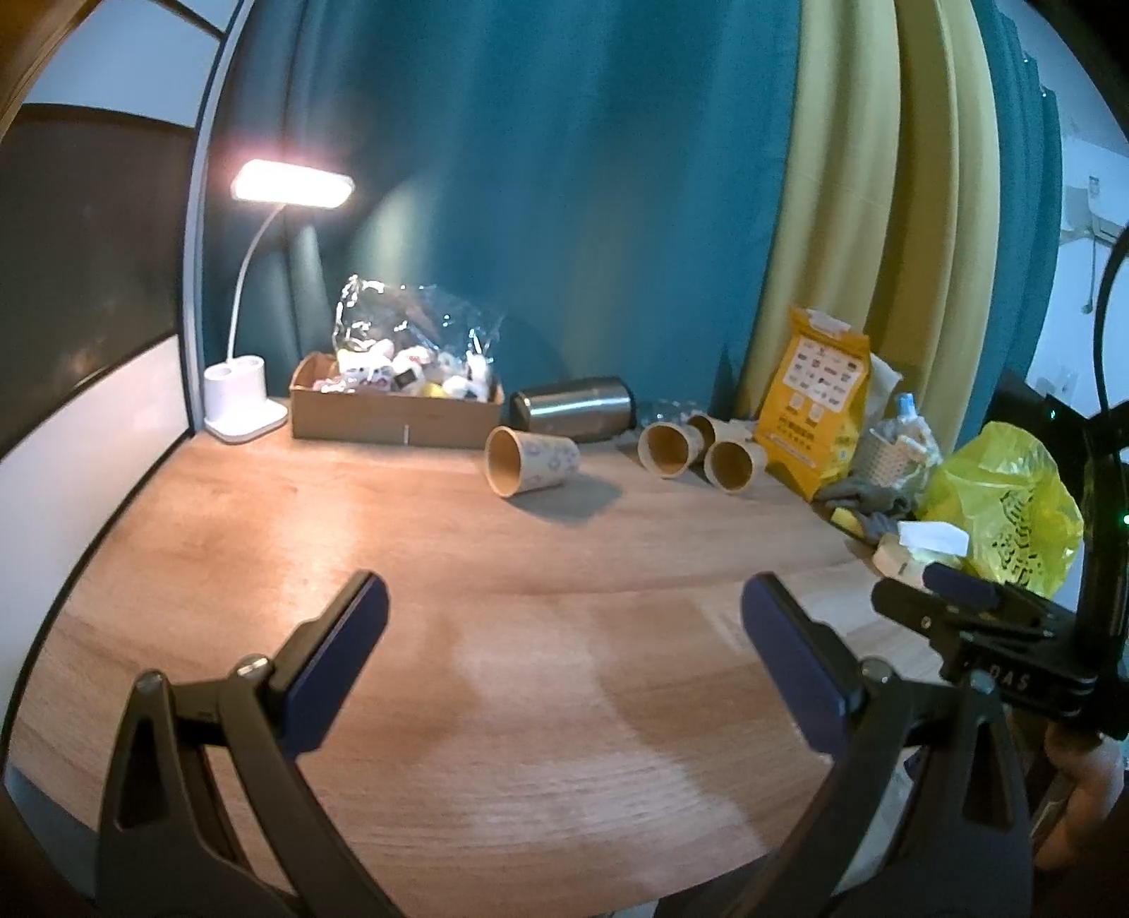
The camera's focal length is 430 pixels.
Prompt: Seen from the reverse side of a transparent slide of this photo, which side of the lit desk lamp near column 244, row 382 is the patterned paper cup near column 531, row 463 on: right or left?
A. right B. left
Response: B.

Prompt: If a tape measure were stretched from the patterned paper cup near column 531, row 463 to the lit desk lamp near column 244, row 382, which way would it unroll in the image, right or left?
A. right B. left
Response: B.

Prompt: Does the part of the orange bag near column 819, row 403 fall inside the left half of the frame?
A. yes B. no
Response: B.

Prompt: Suppose the orange bag near column 819, row 403 and a cup placed at the exact middle of the image trade positions. Which way does the cup travel, right or left?
A. left B. right
Response: B.

